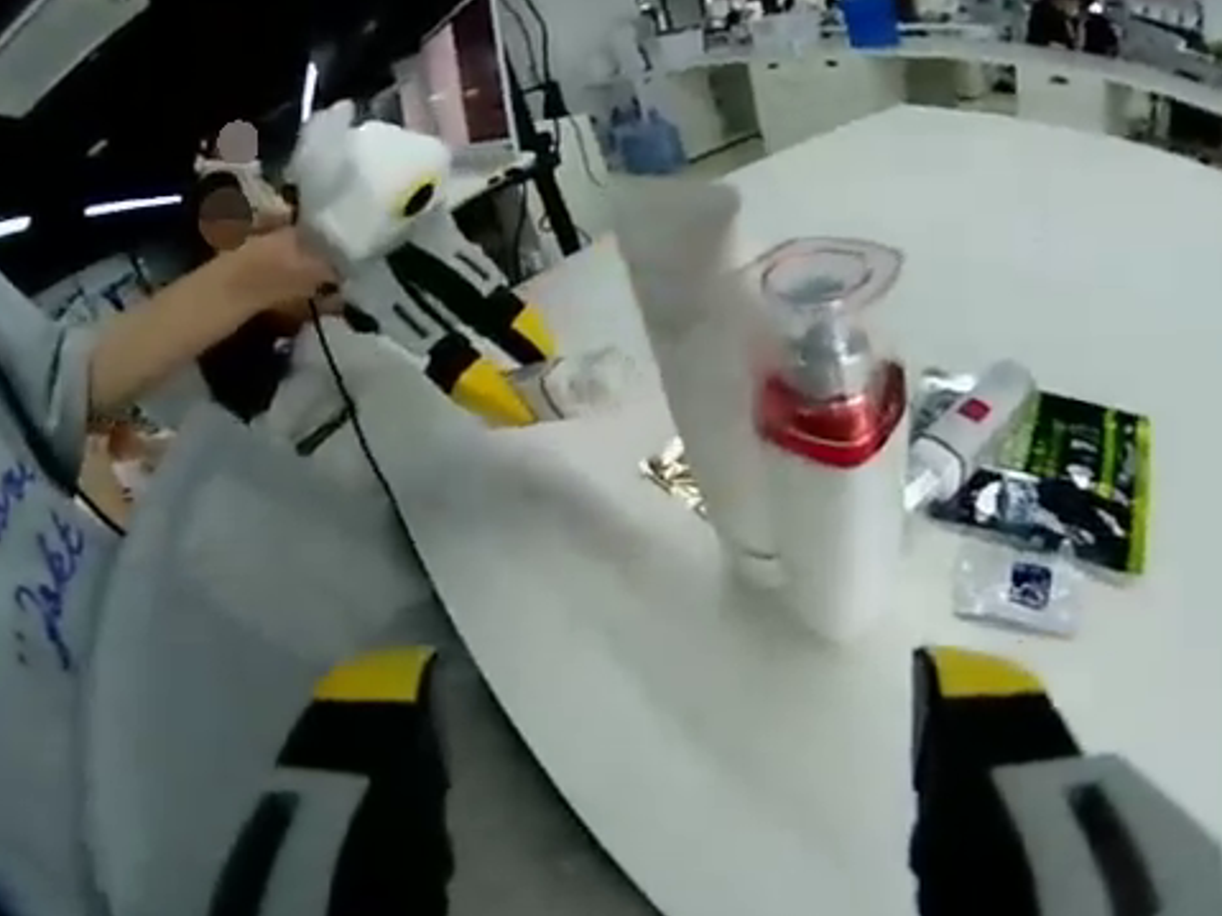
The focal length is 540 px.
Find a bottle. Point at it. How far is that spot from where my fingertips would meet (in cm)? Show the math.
Where the fingertips would meet: at (726, 638), depth ~ 12.8 cm
Bottle: at (830, 406), depth ~ 13.5 cm
Forward = object depth - fingertip depth = 13.5 - 12.8 = 0.7 cm
Right of the fingertips ~ 2.7 cm
Down from the fingertips ~ -5.8 cm
Total distance = sqrt(forward**2 + right**2 + down**2) = sqrt(0.7**2 + 2.7**2 + (-5.8)**2) = 6.4 cm
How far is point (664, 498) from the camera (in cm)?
30.5
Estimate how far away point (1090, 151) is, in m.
0.580
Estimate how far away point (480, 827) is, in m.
0.177
